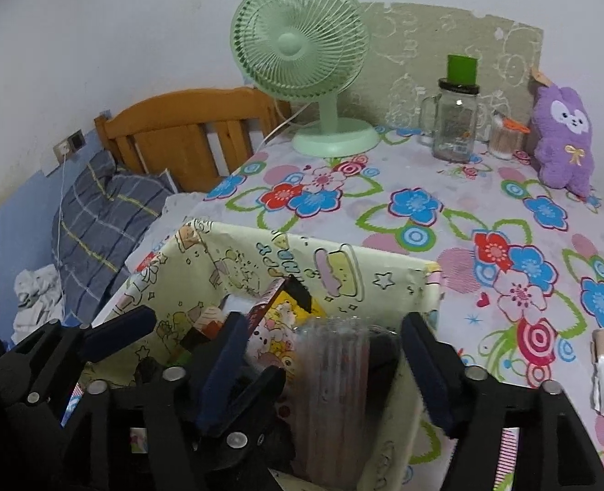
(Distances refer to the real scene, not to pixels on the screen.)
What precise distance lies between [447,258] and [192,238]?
255mm

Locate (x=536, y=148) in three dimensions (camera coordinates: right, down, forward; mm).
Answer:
(423, -180, 358)

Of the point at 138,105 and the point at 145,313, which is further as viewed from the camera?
the point at 138,105

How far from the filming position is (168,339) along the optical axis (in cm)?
20.1

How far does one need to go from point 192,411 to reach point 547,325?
0.986ft

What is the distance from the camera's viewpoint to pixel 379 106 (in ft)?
1.800

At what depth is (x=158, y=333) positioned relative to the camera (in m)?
0.193

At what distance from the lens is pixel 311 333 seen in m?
0.158

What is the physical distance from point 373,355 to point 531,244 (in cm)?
27.8

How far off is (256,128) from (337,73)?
395 mm

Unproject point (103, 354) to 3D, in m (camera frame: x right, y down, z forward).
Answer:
(-0.110, 0.059, 0.118)

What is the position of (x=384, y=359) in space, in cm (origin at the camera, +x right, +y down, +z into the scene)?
(4.7, 6.7, 15.0)

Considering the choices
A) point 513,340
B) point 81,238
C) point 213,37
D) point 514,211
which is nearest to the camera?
point 513,340

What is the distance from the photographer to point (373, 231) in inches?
12.83

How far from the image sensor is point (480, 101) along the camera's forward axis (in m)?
0.436

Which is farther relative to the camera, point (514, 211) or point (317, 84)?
point (317, 84)

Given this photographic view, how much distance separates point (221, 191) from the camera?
45.0 centimetres

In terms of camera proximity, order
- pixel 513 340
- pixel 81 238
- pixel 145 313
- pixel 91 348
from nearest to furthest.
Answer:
1. pixel 91 348
2. pixel 145 313
3. pixel 513 340
4. pixel 81 238

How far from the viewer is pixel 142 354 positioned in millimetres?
177

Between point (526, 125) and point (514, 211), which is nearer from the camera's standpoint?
point (514, 211)

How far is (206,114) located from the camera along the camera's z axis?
27.71 inches

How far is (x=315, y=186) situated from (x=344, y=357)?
0.314m

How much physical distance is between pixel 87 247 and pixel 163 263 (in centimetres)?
80.5
